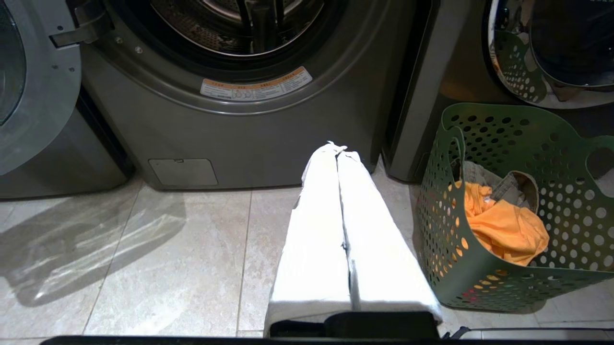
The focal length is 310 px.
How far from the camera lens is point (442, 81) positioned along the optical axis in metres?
0.652

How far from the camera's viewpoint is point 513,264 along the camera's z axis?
1.472 ft

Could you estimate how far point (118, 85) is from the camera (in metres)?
0.620

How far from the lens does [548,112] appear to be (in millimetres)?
663

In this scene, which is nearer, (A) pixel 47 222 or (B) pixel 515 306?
(B) pixel 515 306

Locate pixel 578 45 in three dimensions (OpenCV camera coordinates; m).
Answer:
(0.515, -0.246, 0.583)

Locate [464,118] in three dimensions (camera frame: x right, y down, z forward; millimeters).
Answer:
(360, -130, 707)

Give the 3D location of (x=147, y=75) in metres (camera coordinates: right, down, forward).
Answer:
(-0.323, -0.205, 0.634)

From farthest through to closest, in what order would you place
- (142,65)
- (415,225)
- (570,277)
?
(415,225) > (142,65) > (570,277)

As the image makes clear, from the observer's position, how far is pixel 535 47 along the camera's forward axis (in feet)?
1.876

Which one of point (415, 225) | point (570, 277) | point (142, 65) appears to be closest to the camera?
point (570, 277)

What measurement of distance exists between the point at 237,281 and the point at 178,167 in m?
0.329

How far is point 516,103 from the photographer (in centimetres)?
67.6

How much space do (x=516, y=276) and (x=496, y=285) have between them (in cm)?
5.5

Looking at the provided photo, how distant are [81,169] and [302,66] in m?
0.642

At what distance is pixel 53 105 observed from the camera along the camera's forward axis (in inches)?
21.02

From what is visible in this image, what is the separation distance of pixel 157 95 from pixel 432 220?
64.4 cm

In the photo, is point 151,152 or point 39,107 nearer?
point 39,107

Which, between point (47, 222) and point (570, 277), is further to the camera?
point (47, 222)

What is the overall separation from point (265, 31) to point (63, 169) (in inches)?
27.58

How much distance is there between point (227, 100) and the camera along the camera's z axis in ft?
2.268

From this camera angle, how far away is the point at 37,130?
545 mm

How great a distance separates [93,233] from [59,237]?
8.3cm
